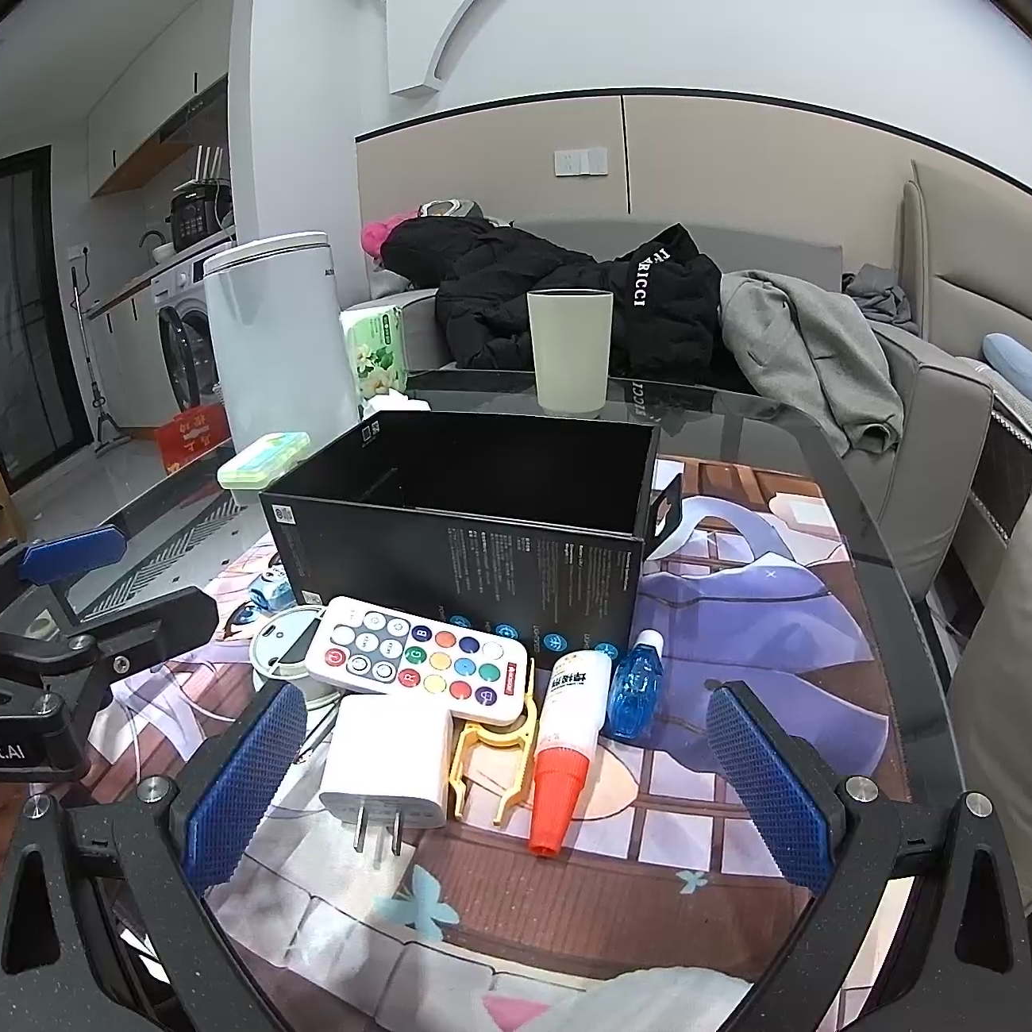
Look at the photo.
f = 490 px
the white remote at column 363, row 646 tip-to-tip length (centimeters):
8.7
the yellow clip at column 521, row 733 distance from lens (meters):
0.178
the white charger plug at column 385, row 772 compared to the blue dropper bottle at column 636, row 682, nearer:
white charger plug
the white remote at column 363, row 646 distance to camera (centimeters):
18.3
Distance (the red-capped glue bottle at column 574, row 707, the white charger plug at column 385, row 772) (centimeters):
7.1
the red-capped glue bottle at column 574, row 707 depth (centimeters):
17.1
